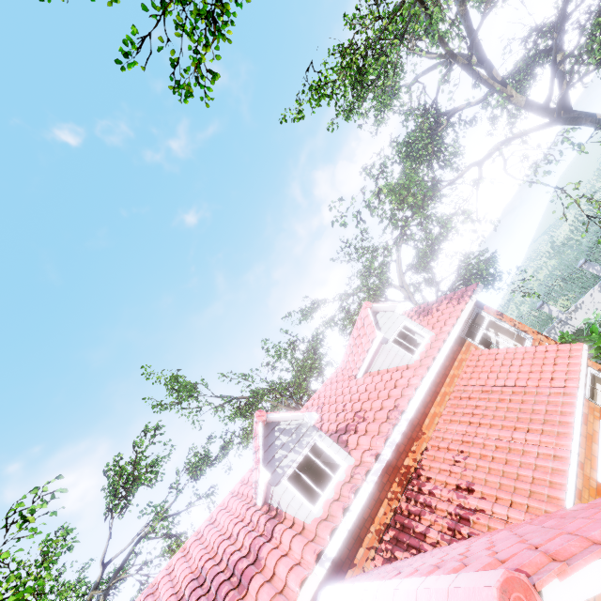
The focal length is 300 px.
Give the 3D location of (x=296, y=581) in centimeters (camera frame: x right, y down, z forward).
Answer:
(-8, 552, 590)

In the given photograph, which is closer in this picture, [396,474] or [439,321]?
[396,474]

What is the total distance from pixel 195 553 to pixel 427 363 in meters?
9.33

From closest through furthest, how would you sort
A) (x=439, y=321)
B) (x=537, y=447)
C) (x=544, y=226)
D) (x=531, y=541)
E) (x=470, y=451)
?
(x=531, y=541), (x=537, y=447), (x=470, y=451), (x=439, y=321), (x=544, y=226)

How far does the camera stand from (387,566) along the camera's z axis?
5.68 meters

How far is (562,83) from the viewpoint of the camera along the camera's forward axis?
12078mm

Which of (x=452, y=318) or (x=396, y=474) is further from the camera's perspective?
(x=452, y=318)

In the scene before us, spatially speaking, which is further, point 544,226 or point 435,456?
point 544,226

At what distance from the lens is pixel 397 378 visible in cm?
1054

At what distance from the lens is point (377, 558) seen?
671cm

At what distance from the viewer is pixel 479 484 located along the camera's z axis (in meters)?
7.02

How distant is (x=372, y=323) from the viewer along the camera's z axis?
36.9ft

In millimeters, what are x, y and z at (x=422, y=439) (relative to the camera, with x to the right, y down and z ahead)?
(3557, 4051, 8789)

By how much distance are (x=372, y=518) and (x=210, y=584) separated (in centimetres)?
439

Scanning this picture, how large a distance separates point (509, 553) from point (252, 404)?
24.1 m

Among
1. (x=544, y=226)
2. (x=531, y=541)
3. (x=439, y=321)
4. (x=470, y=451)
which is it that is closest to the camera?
(x=531, y=541)

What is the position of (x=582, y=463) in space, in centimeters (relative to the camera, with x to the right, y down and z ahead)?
(630, 364, 671)

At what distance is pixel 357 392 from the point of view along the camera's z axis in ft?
38.5

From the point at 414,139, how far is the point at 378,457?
1407 cm

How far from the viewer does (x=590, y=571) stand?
6.29 ft

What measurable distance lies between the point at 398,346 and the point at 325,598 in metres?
7.42

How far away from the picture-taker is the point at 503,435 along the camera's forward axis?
7.67m

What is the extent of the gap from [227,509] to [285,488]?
14.9 ft
